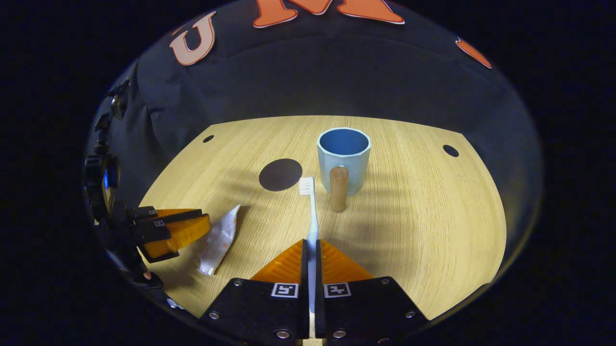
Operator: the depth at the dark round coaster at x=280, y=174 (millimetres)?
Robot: 343 millimetres from the camera.
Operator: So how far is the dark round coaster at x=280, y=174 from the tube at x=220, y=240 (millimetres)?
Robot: My estimate is 204 millimetres.
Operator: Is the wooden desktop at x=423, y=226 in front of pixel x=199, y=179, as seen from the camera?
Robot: yes
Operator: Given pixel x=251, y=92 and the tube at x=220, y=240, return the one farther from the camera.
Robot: Pixel x=251, y=92 sits farther back.
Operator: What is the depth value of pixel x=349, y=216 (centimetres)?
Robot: 24.8 centimetres.
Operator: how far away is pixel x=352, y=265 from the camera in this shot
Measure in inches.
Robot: The depth is 3.8 inches.
